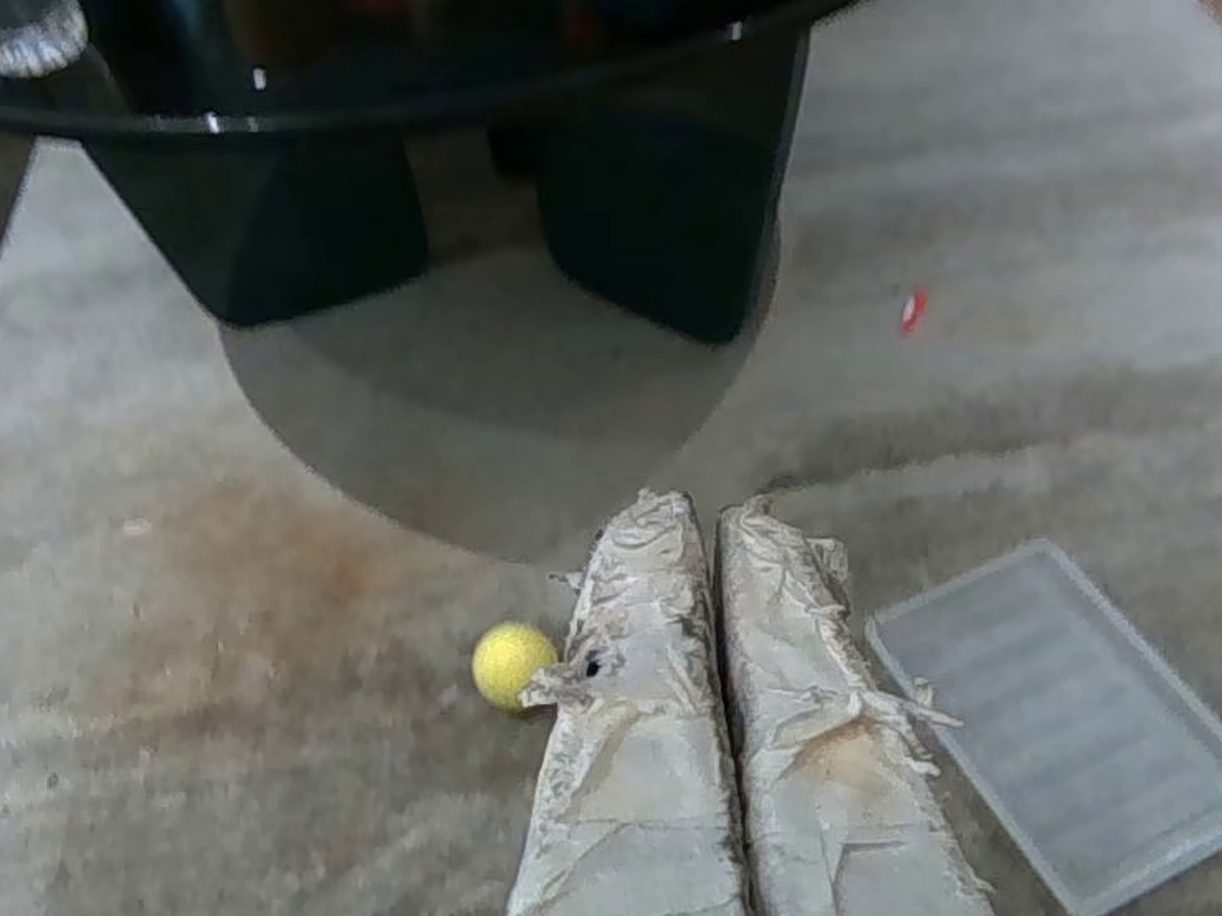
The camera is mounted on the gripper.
> Estimate the actual length of the ribbed lid.
(1) 27.3 cm (2) 46.0 cm
1
> How far does the camera sit from the ribbed lid?
(1) 151.6 cm (2) 80.1 cm
2
